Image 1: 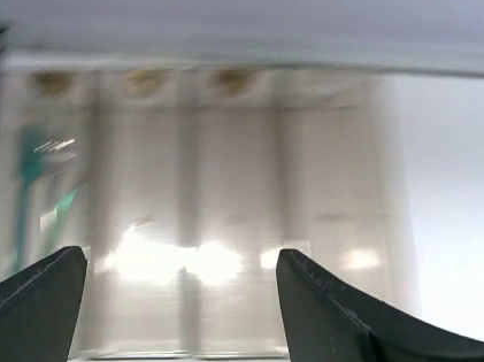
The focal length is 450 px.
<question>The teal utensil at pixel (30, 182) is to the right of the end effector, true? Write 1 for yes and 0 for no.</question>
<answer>0</answer>
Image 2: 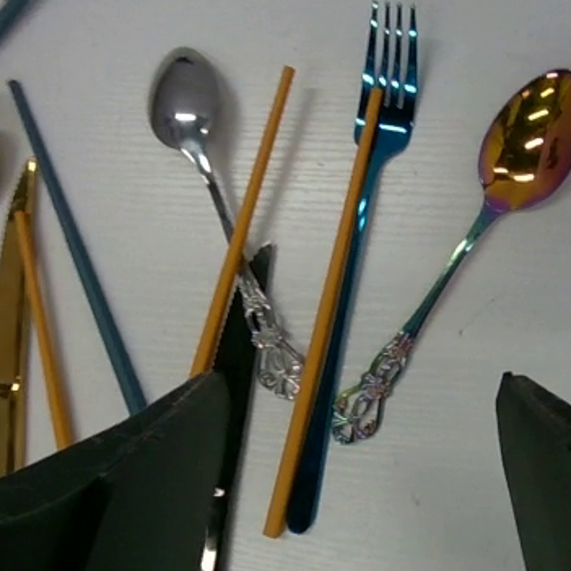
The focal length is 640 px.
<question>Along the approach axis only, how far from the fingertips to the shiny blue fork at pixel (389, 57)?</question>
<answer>6.3 inches.</answer>
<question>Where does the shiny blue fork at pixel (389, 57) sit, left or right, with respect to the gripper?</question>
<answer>Right.</answer>
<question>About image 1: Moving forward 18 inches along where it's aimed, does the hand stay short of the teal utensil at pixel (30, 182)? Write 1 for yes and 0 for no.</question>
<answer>0</answer>
